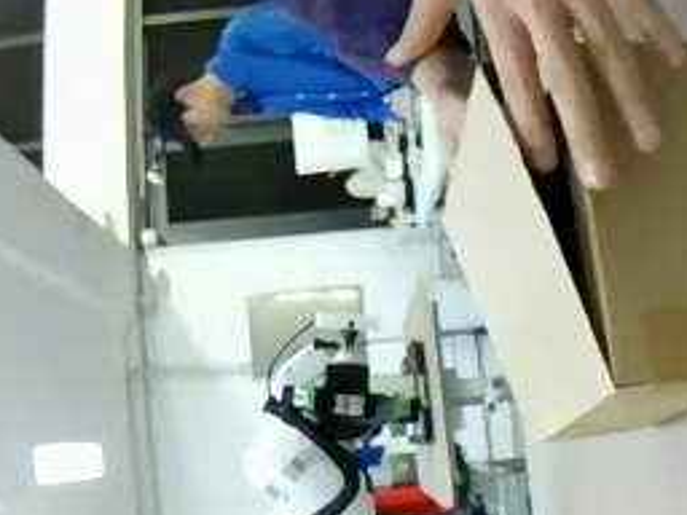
[INFO] the box seen at (621, 258) depth (from camera): 1.5 feet
[INFO] the spot at pixel (387, 299) distance from viewpoint: 21.3 feet
[INFO] measured depth of the spot at pixel (84, 403): 16.4 feet
[INFO] estimated 3D distance, the box seen at (621, 258) to the spot at pixel (71, 441): 15.1 feet
[INFO] Distance (the spot at pixel (387, 299), the spot at pixel (148, 156)): 6.3 feet
[INFO] depth difference (the spot at pixel (33, 210) farther than the spot at pixel (521, 502)): 7.1 feet
[INFO] viewer distance to the spot at pixel (148, 156): 21.9 feet
